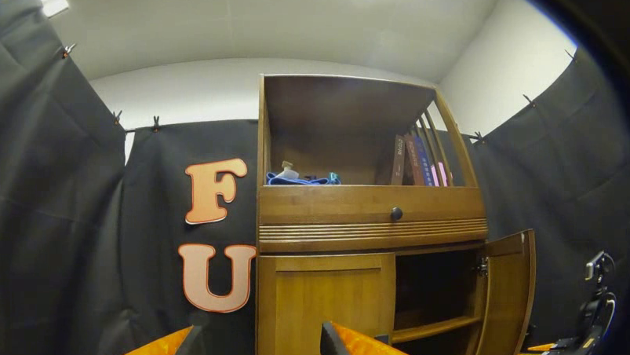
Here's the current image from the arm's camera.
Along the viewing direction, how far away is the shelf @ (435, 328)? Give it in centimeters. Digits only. 44.5
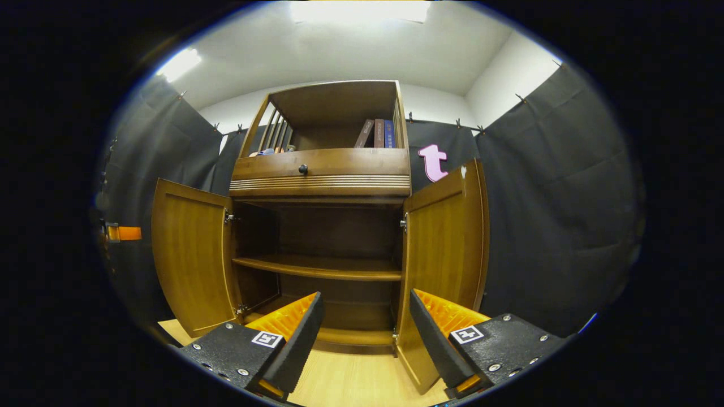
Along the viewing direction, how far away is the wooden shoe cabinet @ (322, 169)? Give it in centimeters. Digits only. 51.5
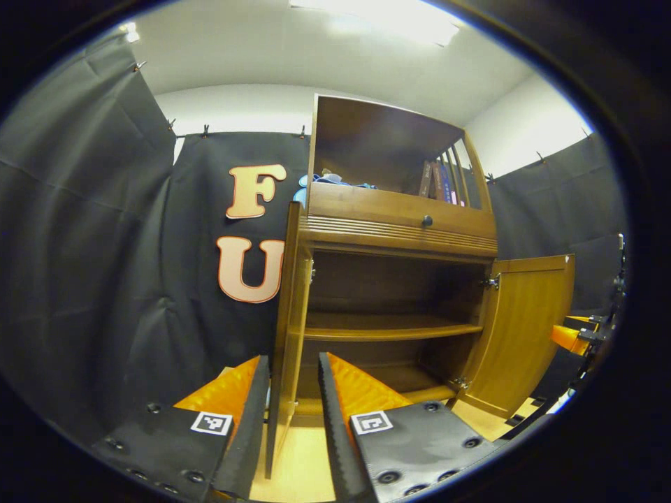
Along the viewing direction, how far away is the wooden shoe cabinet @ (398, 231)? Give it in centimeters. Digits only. 50.0
